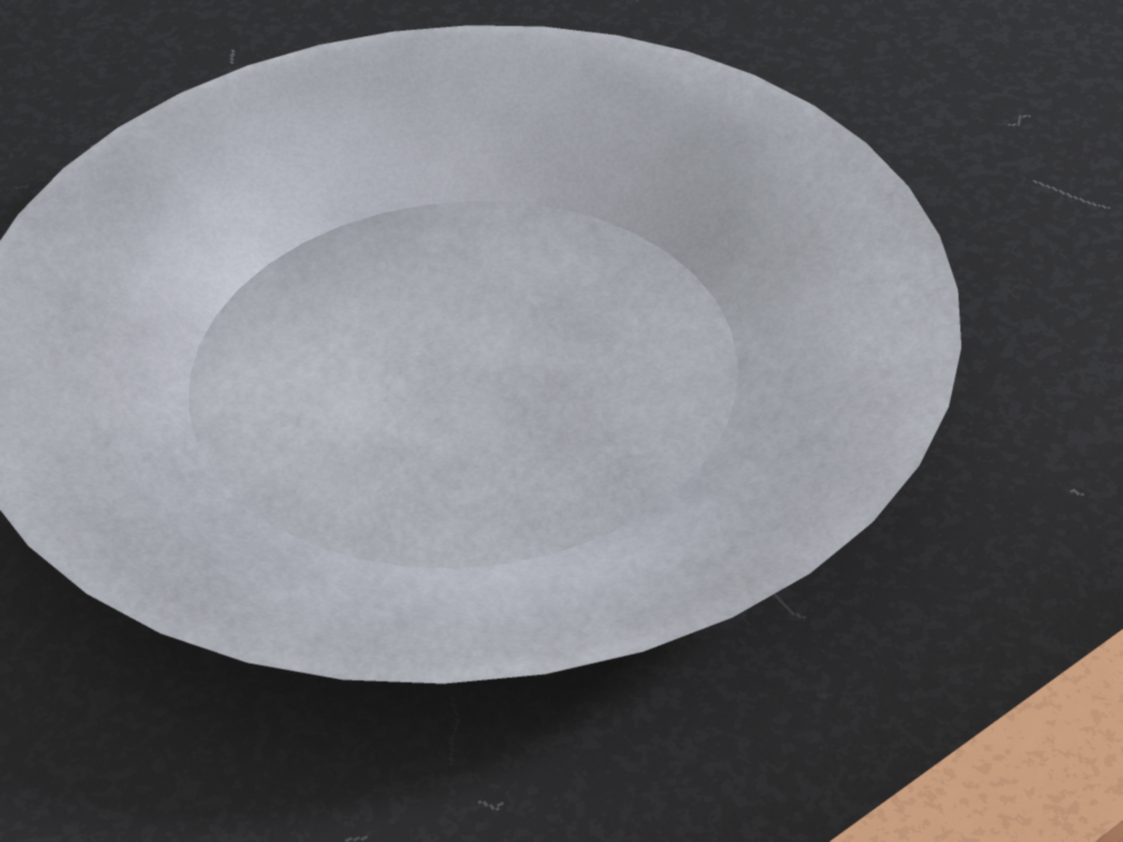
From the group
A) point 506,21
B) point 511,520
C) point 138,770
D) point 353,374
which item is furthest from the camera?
point 506,21

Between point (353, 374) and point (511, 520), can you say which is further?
point (353, 374)

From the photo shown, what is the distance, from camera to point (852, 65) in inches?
19.14

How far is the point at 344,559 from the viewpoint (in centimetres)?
38.4

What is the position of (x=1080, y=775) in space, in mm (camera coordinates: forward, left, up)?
(202, -43, -29)

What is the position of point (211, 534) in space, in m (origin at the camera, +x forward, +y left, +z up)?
(0.383, 0.055, -0.018)

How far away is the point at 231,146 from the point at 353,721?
0.131 metres

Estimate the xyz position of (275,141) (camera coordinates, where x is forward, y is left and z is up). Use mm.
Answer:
(452, 53, 52)

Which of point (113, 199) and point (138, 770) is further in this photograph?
point (113, 199)

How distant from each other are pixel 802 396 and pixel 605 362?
37mm

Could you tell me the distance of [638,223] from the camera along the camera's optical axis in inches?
17.46

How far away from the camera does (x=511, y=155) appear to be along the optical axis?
454 millimetres

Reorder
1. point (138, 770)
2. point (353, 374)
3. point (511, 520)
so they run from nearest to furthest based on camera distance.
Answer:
1. point (138, 770)
2. point (511, 520)
3. point (353, 374)

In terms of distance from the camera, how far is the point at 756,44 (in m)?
0.493

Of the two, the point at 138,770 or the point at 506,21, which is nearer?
the point at 138,770

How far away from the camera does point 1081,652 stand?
37.1cm

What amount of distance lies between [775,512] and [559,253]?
0.084 meters

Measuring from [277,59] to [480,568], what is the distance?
5.06 inches

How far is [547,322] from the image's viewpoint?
1.396 feet

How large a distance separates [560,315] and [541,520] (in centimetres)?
5.0

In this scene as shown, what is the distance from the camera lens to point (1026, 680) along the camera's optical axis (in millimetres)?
367

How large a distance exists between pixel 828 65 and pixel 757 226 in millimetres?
67

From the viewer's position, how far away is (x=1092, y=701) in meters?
0.208
